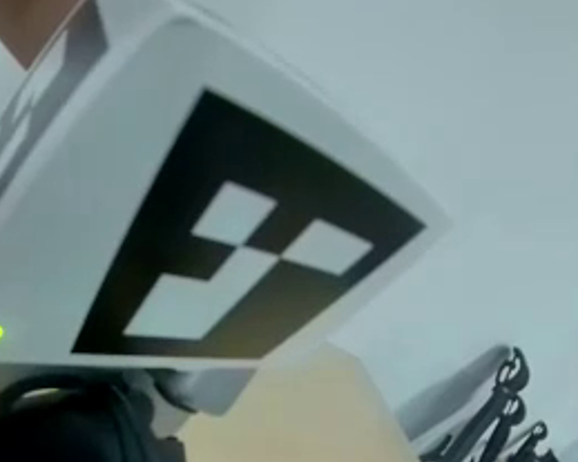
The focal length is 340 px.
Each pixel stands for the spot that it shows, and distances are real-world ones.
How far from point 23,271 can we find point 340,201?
6.3cm

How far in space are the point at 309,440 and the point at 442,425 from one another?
1555 millimetres

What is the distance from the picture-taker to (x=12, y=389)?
8.3cm

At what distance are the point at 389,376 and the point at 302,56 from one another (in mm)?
1019

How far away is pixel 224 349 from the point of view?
3.50 inches

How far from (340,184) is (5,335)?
76 mm

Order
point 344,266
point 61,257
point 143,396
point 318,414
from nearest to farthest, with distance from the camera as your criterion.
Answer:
point 61,257 < point 344,266 < point 143,396 < point 318,414

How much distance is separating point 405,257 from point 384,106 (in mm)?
649

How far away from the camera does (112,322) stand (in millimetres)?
64

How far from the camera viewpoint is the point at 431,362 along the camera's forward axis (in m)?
1.210

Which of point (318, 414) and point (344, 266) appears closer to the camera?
point (344, 266)

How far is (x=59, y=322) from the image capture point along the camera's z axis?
5.6 cm

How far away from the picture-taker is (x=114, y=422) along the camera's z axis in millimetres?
95

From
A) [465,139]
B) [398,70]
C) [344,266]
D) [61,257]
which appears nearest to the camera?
[61,257]

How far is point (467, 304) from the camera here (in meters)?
1.105

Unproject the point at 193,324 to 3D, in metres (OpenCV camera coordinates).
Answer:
(-0.022, 0.022, 0.076)

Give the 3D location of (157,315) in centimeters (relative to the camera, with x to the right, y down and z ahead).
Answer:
(-2.9, 1.8, 6.9)

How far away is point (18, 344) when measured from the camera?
0.176 ft

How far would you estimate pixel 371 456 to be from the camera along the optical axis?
56.4 cm

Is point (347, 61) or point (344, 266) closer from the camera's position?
point (344, 266)

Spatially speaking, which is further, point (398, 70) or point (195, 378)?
point (398, 70)

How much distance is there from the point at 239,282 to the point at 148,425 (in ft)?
0.254

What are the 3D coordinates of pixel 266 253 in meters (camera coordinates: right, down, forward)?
(-0.004, 0.004, 0.071)
